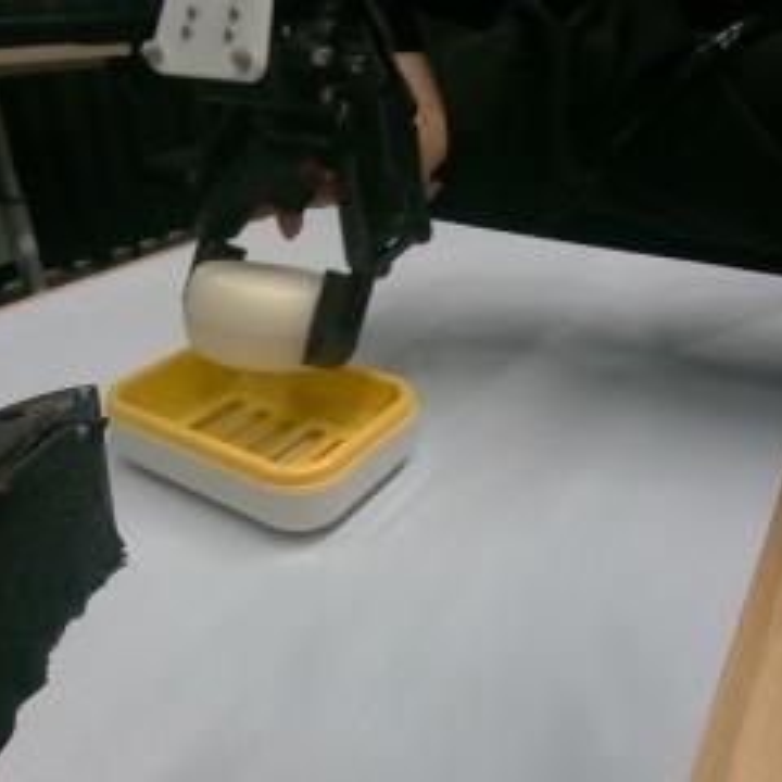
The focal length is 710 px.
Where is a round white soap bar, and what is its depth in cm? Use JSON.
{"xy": [249, 301], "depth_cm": 28.2}
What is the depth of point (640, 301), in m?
0.51
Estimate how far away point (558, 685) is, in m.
0.23
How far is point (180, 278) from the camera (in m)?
0.56
